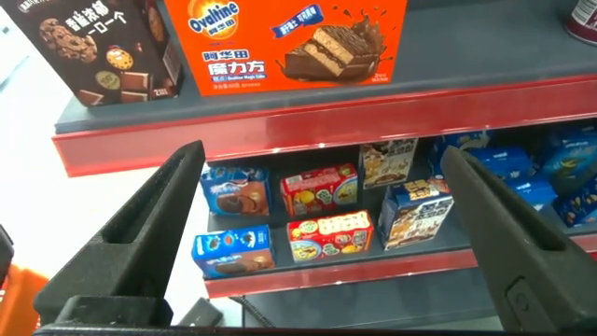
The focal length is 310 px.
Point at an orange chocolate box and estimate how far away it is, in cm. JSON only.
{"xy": [290, 42], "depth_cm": 25.3}
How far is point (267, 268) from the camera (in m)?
0.610
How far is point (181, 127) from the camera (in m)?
0.281
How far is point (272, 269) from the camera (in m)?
0.612
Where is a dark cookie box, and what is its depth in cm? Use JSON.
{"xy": [98, 47], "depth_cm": 24.9}
